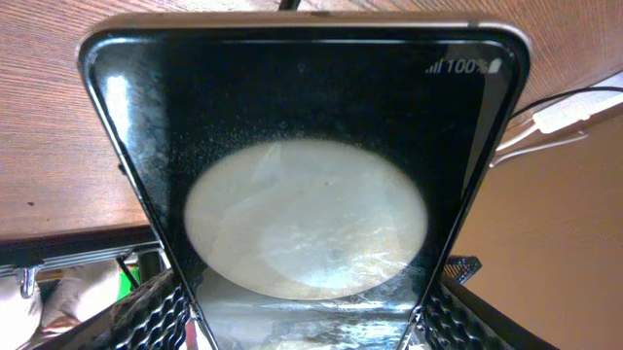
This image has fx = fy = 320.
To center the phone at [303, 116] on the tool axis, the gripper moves 0.1 cm left and 5.7 cm up.
